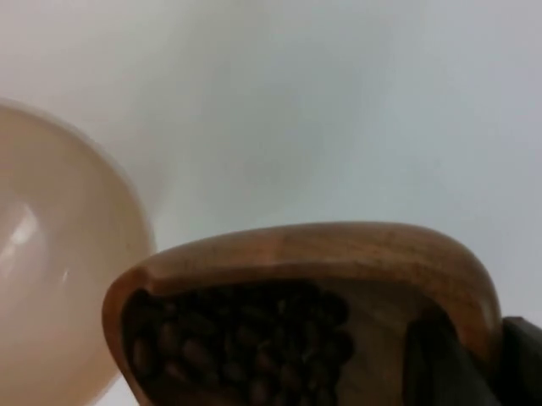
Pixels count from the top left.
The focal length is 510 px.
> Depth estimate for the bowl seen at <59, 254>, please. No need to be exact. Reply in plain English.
32cm or so.
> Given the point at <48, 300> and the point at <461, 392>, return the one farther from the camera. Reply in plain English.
The point at <48, 300> lies farther out.
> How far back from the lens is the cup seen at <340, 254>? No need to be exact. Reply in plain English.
The camera is 11cm from the cup seen at <340, 254>.
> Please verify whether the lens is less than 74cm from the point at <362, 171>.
Yes.
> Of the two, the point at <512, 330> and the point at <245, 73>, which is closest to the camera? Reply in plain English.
The point at <512, 330> is the nearer one.
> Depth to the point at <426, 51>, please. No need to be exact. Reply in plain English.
It's 39cm away.
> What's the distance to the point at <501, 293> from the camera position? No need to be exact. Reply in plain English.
Depth: 40cm.
